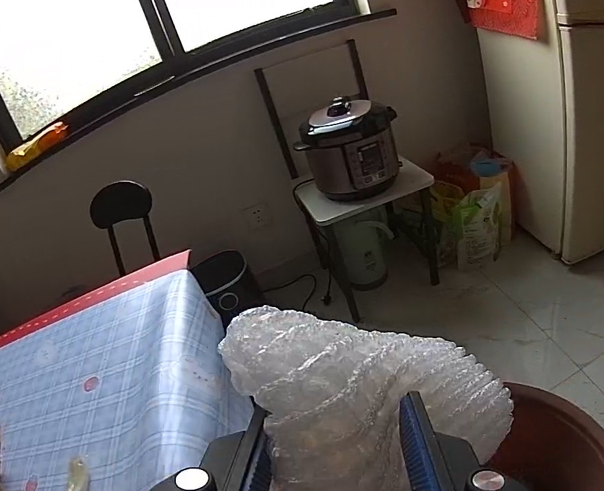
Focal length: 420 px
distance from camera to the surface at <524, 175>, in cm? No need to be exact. The estimated depth of the surface at <524, 175> from the camera is 137 centimetres.
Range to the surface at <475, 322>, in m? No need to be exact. Looking through the camera, the surface at <475, 322> is about 1.25 metres away.
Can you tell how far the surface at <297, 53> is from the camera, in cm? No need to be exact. The surface at <297, 53> sits 133 centimetres from the camera.
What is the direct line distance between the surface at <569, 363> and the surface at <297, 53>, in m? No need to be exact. The surface at <569, 363> and the surface at <297, 53> are 1.32 metres apart.
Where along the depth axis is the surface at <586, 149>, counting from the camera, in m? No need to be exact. The surface at <586, 149> is at a depth of 1.04 metres.
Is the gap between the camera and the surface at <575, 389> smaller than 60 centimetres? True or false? false
